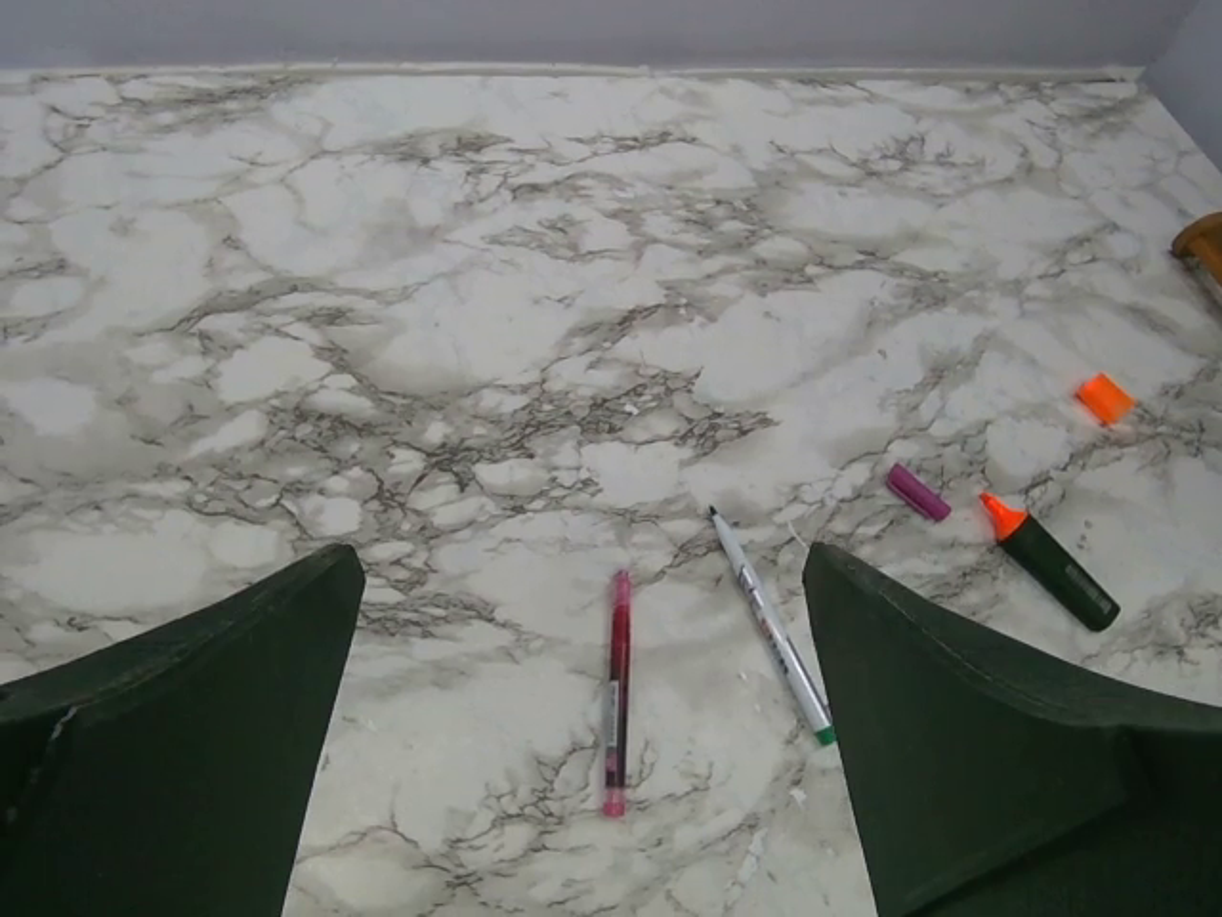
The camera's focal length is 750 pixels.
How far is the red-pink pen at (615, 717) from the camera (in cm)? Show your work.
True span ≈ 11.6 cm
Opposite edges: (612, 816), (621, 570)
Span in pixels = √((621 - 612)² + (816 - 570)²) = 246 px
Depth = focal length × true span / span in pixels = 750 × 11.6 / 246 = 35.4 cm
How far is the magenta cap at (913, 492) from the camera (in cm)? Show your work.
True span ≈ 4.2 cm
Opposite edges: (888, 470), (943, 518)
Span in pixels = √((943 - 888)² + (518 - 470)²) = 73 px
Depth = focal length × true span / span in pixels = 750 × 4.2 / 73 = 43.2 cm
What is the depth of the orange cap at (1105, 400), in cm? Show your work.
True span ≈ 3.4 cm
Opposite edges: (1086, 381), (1122, 417)
Span in pixels = √((1122 - 1086)² + (417 - 381)²) = 51 px
Depth = focal length × true span / span in pixels = 750 × 3.4 / 51 = 50.0 cm
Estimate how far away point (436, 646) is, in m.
0.35
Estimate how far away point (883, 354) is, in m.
0.50
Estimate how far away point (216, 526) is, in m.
0.36
